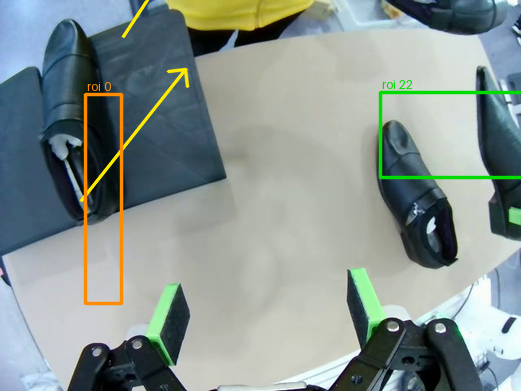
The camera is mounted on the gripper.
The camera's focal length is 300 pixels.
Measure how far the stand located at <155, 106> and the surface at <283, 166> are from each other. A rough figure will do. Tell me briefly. roughly 22 centimetres
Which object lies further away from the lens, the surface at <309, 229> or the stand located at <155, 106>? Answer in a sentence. The surface at <309, 229> is the more distant one.
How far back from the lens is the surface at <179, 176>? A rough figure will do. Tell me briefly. Approximately 39 centimetres.
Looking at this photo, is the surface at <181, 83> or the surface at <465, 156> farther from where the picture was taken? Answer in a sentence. The more distant is the surface at <465, 156>.
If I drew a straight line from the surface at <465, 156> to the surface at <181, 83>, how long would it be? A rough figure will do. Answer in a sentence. The distance is about 58 centimetres.
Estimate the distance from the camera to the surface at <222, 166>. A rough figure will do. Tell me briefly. Around 40 centimetres.
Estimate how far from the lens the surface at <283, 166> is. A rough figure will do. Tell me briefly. About 48 centimetres.
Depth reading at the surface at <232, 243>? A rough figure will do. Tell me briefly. Depth: 47 centimetres.
